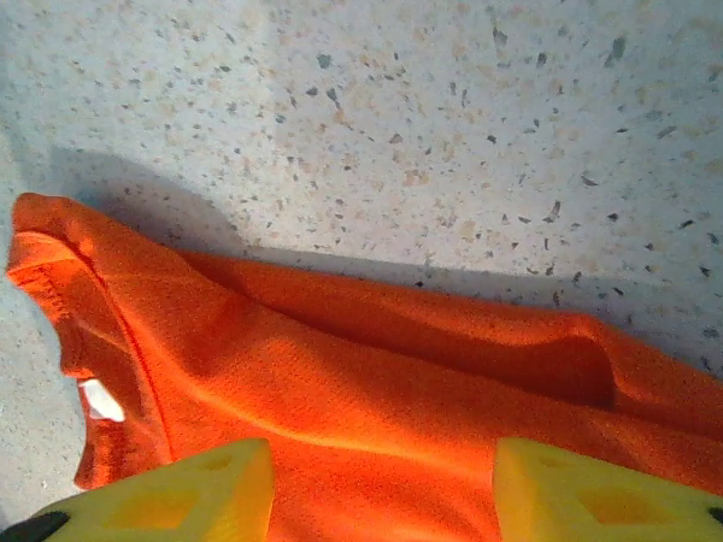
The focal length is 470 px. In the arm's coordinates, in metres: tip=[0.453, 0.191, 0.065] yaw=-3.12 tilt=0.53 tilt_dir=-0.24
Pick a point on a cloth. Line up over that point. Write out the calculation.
Cloth: pixel (382, 390)
Spot straight below the gripper: (440, 391)
Gap right in the image ≈ -0.015 m
Gap up in the image ≈ -0.003 m
Image right, in the arm's axes = (cos(yaw), sin(yaw)) = (cos(-3.12), sin(-3.12)) = (-1.000, -0.022)
Image up, in the arm's axes = (-sin(yaw), cos(yaw)) = (0.022, -1.000)
Move = gap right × image right + gap up × image up = -0.015 × (-1.000, -0.022) + (-0.003) × (0.022, -1.000) = (0.015, 0.003) m
New position = tip + move = (0.453, 0.191) + (0.015, 0.003) = (0.468, 0.194) m
Distance to move = √(0.015² + 0.003²) = 0.015 m
Lined up to begin with (within 0.02 m)? 0.015 < 0.02, so yes
